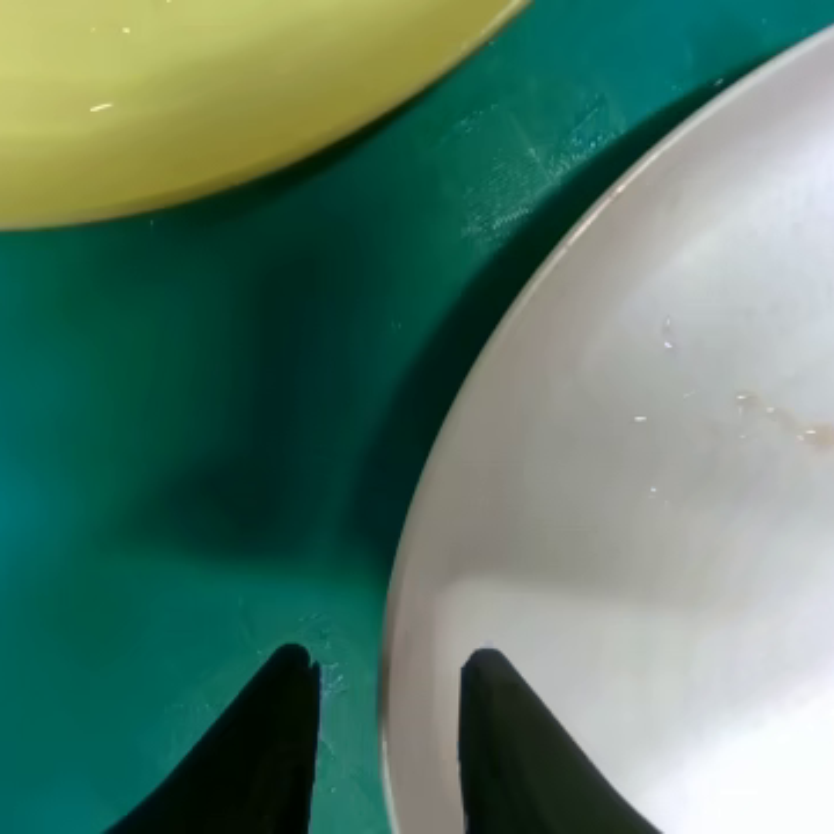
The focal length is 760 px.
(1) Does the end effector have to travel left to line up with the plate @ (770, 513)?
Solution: no
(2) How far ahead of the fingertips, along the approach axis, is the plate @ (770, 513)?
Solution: approx. 0.02 m
